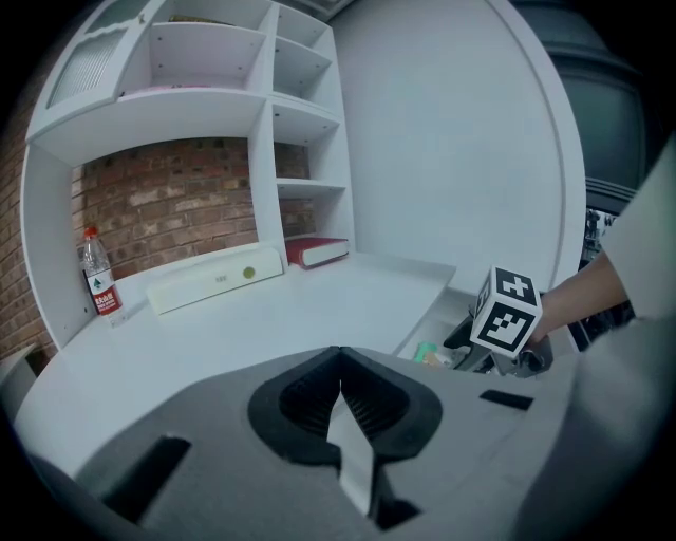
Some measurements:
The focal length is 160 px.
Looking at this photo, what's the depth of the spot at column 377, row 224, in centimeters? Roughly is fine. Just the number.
85
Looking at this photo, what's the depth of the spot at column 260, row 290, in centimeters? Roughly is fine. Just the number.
33
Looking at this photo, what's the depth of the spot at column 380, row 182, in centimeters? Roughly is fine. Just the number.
76
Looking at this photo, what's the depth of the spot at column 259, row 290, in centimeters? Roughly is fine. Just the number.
33
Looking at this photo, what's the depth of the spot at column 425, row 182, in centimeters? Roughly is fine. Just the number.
60
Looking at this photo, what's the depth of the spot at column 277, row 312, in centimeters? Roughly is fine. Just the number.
25
